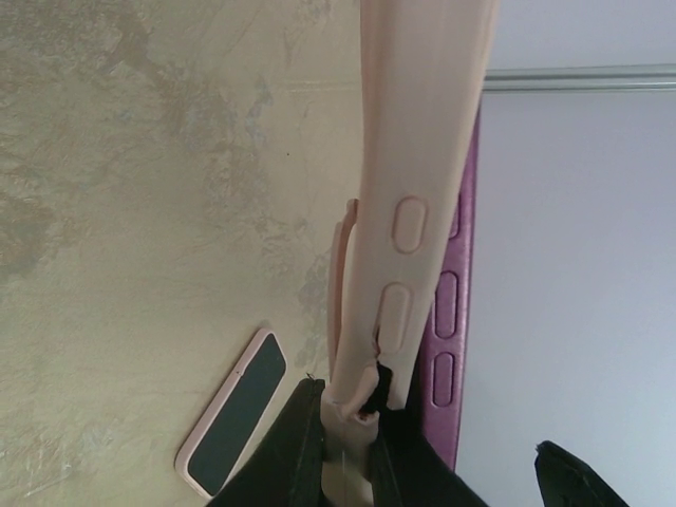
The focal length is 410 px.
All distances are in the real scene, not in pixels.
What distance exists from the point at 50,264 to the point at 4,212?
0.035 meters

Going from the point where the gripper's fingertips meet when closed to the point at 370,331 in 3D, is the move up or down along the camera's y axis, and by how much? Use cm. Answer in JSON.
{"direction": "up", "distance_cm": 2.3}

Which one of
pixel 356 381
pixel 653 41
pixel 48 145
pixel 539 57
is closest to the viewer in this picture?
pixel 356 381

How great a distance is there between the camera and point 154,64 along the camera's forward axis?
263 millimetres

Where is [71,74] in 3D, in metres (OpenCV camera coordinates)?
(-0.142, -0.096, 0.216)

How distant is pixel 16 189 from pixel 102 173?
48 mm

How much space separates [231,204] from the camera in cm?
35.6

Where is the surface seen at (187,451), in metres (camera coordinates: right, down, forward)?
(-0.123, 0.159, 0.332)

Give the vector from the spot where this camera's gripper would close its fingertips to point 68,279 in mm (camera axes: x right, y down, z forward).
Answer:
(-154, -20, 134)

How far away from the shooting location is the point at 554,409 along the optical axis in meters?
0.674

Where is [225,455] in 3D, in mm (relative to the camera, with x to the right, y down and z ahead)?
(-105, 185, 377)

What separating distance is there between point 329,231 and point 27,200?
0.374 metres

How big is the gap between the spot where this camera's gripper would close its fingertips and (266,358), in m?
0.340

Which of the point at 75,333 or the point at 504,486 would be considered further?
the point at 504,486

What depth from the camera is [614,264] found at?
652 mm

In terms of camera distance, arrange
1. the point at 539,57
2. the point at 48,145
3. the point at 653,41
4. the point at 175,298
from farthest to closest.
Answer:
1. the point at 539,57
2. the point at 653,41
3. the point at 175,298
4. the point at 48,145

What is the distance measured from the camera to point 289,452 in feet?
0.200

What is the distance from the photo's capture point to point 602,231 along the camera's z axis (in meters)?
0.659

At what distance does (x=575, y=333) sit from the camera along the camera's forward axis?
667 millimetres

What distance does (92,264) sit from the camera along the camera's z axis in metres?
0.242

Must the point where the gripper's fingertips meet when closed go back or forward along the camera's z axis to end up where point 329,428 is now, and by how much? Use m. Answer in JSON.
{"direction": "back", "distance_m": 0.026}

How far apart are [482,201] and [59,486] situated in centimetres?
68.1

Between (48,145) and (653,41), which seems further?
(653,41)

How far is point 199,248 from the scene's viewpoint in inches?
12.81

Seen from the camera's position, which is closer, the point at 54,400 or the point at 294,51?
the point at 54,400

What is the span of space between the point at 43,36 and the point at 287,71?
23.8 cm

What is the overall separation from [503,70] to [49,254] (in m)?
0.731
